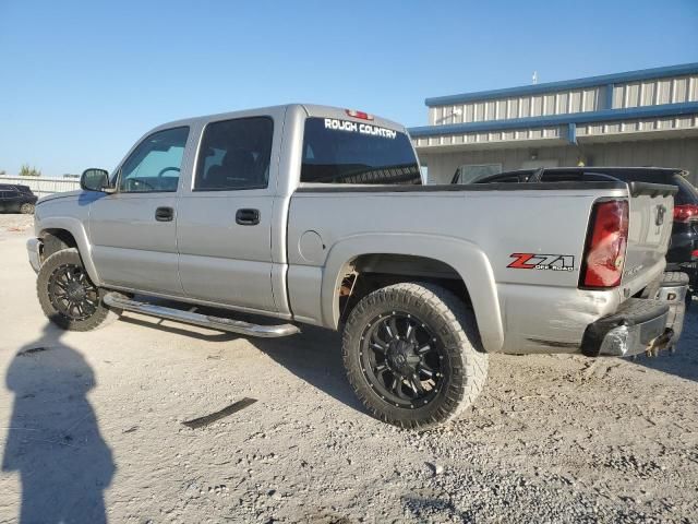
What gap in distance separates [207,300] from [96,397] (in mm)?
1048

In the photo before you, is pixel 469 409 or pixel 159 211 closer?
pixel 469 409

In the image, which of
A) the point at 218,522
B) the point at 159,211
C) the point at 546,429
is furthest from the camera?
the point at 159,211

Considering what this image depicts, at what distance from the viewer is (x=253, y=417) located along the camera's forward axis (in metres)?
3.41

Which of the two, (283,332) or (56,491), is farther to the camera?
(283,332)

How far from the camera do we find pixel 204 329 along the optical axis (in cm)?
551

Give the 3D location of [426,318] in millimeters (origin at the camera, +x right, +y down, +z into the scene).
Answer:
(457, 329, 3078)

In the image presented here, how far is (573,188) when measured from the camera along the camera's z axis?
2.61 m

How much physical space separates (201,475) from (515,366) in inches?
109

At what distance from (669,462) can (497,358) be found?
6.02 ft

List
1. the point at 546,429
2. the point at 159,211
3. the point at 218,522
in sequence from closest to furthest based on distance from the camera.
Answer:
the point at 218,522 < the point at 546,429 < the point at 159,211

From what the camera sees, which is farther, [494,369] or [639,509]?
[494,369]

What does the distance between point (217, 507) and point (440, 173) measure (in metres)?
13.7

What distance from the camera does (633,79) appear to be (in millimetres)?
11961

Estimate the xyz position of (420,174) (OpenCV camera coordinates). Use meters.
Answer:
(0.65, -0.80, 4.80)

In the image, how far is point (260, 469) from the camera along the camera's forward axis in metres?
2.77

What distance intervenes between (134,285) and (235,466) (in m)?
2.50

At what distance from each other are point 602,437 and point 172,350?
3565 mm

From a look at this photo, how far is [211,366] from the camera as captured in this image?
4.41m

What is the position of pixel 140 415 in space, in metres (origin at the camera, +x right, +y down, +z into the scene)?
(-1.36, 1.00, 3.41)

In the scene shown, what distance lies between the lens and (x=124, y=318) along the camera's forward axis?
5984 mm

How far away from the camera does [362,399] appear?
3393 millimetres

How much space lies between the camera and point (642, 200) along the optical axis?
3.00m
